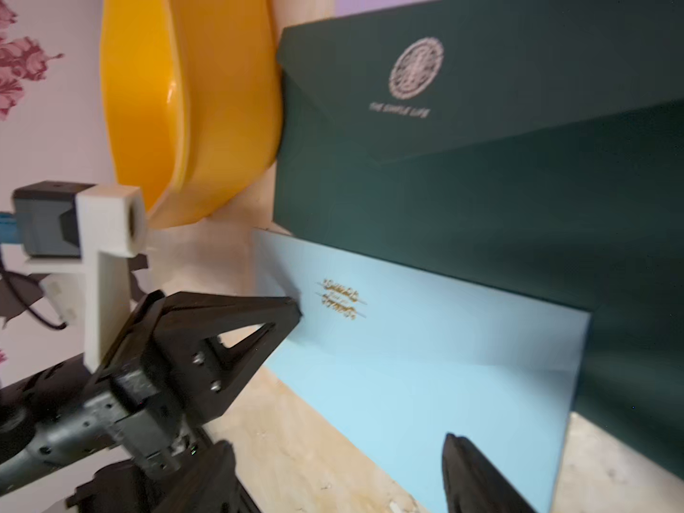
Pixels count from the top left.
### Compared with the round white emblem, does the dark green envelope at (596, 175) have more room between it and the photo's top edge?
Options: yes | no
yes

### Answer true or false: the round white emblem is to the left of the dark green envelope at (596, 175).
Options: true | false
true

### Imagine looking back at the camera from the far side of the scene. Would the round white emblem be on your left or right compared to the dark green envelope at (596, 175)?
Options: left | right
right

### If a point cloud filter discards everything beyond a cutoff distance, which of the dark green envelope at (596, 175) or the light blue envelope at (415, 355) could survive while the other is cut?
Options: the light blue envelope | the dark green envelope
the dark green envelope

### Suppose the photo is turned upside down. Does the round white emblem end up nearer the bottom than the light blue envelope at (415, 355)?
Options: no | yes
yes

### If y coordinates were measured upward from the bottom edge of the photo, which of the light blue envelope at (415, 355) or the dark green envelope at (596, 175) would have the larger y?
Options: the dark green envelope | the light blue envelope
the dark green envelope

